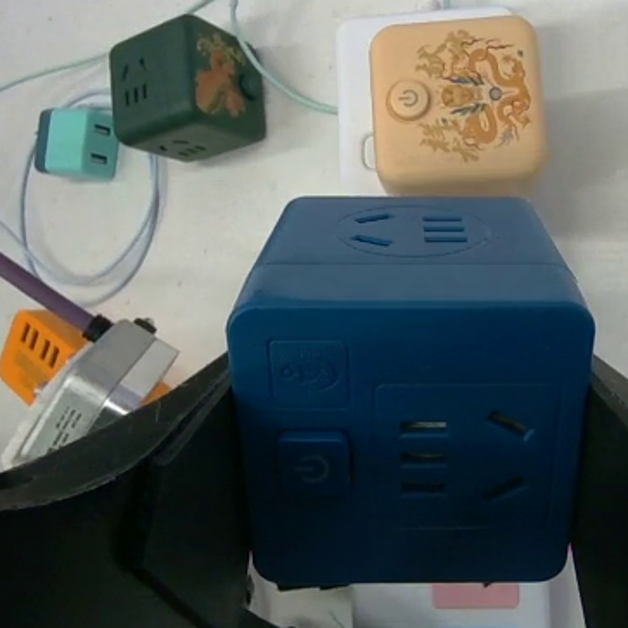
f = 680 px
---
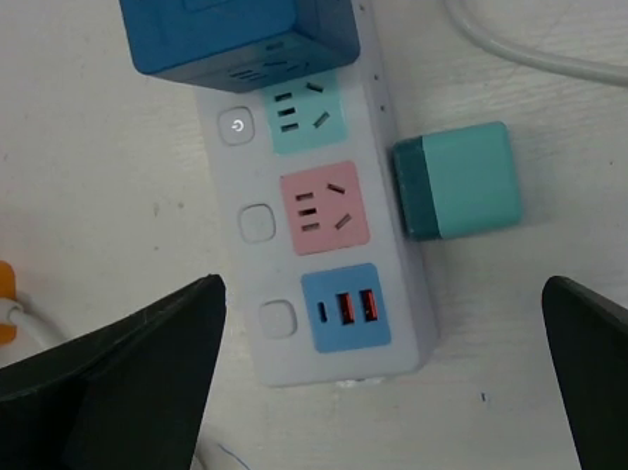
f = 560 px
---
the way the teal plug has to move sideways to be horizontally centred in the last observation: left.
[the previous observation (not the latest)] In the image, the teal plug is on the left.
